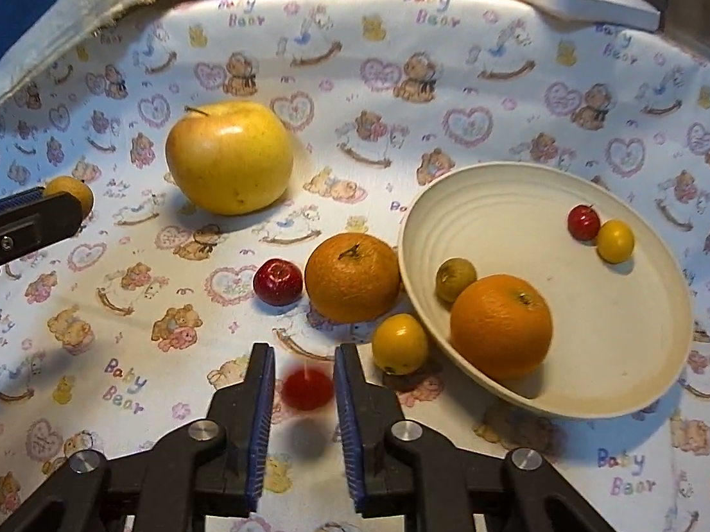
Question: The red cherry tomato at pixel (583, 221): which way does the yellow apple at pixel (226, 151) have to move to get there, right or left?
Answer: right

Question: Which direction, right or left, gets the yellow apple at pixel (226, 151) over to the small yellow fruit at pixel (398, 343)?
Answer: right

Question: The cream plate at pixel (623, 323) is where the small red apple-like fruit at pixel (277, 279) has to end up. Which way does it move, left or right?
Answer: right

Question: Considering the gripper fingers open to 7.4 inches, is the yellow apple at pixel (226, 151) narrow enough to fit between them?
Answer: yes

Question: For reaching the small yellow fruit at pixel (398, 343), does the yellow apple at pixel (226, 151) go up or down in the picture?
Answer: down

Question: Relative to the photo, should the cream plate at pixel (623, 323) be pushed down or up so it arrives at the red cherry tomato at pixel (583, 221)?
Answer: up

